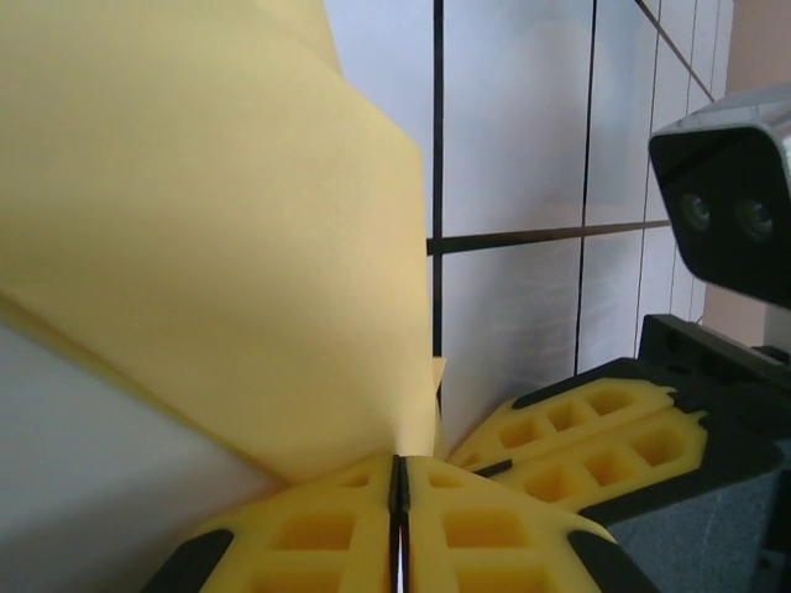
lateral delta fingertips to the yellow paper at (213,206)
Left by 25 mm.
